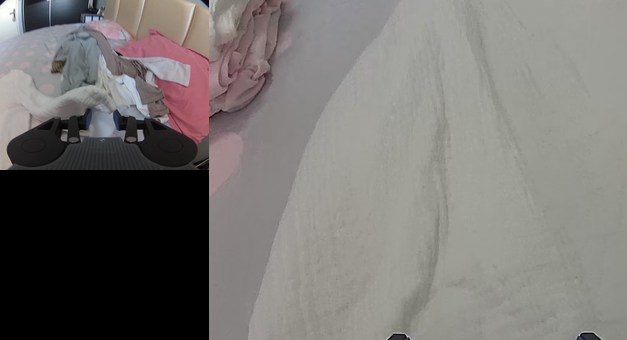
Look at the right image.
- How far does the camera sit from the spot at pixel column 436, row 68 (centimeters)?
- About 30.5cm
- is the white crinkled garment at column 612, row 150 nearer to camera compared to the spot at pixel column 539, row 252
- No
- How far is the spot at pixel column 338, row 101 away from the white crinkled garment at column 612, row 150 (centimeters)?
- About 18.1cm
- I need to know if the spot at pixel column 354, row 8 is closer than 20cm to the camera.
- No
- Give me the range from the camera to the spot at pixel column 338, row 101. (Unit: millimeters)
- About 302mm
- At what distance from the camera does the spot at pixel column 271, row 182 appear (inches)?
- About 10.3in
